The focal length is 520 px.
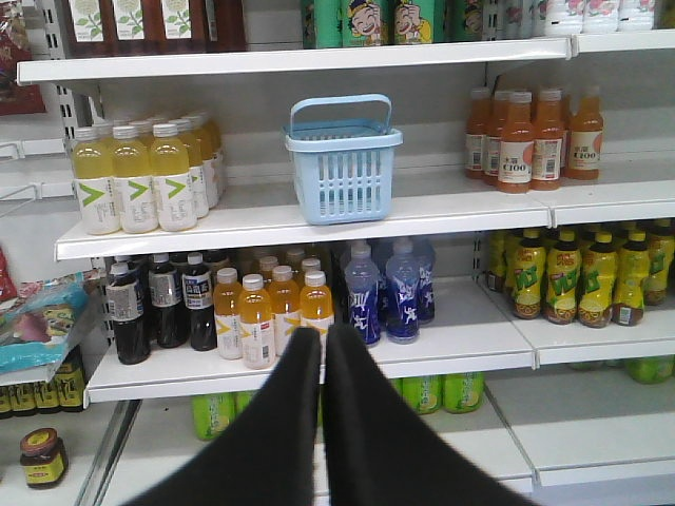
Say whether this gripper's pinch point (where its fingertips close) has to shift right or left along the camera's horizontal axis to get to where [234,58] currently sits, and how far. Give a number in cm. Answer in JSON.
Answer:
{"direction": "left", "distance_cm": 14.0}

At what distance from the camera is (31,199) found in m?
1.189

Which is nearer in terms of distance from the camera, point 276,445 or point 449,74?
point 276,445

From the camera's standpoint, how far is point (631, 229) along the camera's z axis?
108.2 centimetres

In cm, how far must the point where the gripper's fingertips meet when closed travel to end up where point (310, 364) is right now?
2.6

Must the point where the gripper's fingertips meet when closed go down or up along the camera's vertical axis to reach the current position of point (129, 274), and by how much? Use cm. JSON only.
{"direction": "down", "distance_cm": 5.3}

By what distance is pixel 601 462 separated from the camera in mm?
1091

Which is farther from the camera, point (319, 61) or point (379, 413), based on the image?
point (319, 61)

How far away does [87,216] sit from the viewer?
0.907 m

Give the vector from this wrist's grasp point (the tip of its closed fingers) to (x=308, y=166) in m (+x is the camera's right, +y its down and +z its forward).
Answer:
(-0.026, -0.143, 0.748)

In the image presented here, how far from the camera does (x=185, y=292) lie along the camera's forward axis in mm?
1076

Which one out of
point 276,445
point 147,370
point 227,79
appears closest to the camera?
point 276,445

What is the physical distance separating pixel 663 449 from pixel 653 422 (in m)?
0.091

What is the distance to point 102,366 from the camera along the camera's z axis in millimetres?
1063

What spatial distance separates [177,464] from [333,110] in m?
0.865

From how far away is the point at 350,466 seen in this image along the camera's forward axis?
6.8 cm

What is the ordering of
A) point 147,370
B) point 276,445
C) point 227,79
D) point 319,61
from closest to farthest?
point 276,445 < point 319,61 < point 147,370 < point 227,79

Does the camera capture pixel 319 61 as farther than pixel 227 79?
No

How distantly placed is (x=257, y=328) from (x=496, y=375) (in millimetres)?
727

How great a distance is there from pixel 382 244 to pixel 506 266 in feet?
1.166

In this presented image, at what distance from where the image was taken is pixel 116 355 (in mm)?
1096

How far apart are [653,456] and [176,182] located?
1111 mm

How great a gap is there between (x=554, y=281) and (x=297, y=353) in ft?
3.718

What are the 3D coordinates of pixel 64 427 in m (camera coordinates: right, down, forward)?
(-0.627, 0.471, 1.273)

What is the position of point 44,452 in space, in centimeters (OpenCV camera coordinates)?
(-56.7, 44.6, 106.7)

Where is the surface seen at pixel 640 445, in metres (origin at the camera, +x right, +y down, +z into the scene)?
(0.683, 0.457, 1.127)

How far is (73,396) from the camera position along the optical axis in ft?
4.331
